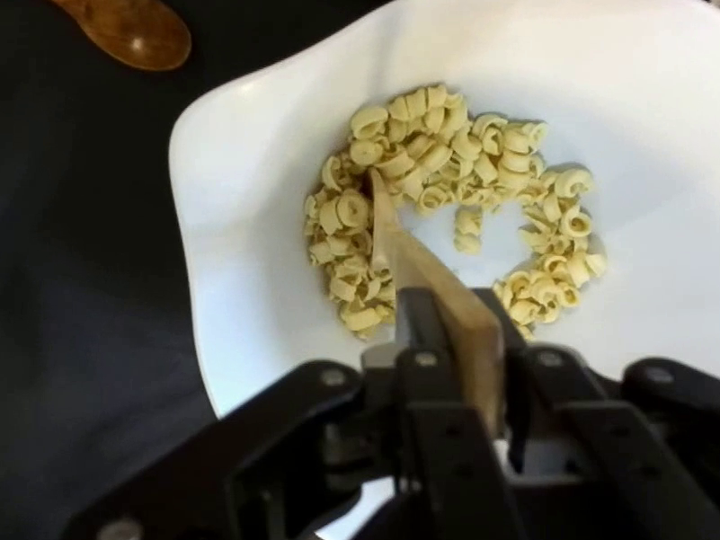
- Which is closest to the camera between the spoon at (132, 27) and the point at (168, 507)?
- That would be the point at (168, 507).
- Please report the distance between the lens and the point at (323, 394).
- Close to 11.5 cm.
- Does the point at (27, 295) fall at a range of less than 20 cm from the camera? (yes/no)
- No.
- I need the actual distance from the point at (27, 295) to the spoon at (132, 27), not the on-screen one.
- That's roughly 18.7 cm.
